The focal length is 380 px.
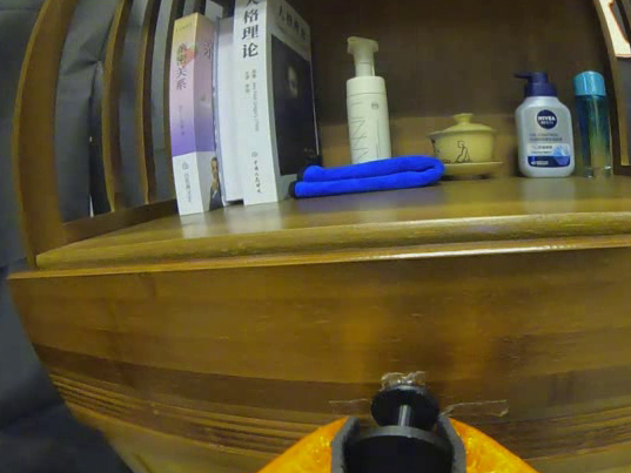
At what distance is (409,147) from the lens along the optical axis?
1.558 feet

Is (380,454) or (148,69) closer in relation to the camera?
(380,454)

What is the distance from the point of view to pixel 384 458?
0.102 metres

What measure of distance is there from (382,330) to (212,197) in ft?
0.877

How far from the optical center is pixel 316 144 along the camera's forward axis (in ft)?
1.566

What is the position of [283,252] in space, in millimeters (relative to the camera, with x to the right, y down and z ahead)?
(-14, 8, 162)

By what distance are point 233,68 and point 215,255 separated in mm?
263

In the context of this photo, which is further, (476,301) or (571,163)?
(571,163)

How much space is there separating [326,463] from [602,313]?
4.76 inches

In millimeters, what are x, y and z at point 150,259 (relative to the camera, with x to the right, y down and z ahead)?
(-86, 11, 187)

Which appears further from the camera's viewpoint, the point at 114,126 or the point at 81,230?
the point at 114,126

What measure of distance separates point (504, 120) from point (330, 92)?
0.231 meters

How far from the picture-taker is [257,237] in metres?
0.166

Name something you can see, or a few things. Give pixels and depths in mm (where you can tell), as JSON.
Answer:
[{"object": "folded blue cloth", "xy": [368, 176], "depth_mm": 337}, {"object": "small lidded pot", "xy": [465, 143], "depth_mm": 367}, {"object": "slim blue bottle", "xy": [591, 121], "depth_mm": 323}, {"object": "drawer knob", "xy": [398, 455], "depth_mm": 101}, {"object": "cabinet", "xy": [139, 446]}, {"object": "pump bottle", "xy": [366, 102], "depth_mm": 382}]

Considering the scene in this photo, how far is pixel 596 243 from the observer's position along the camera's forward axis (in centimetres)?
11.7

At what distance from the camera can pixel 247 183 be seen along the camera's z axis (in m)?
0.352

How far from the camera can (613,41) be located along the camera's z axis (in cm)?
32.3

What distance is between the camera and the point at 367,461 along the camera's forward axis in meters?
0.103
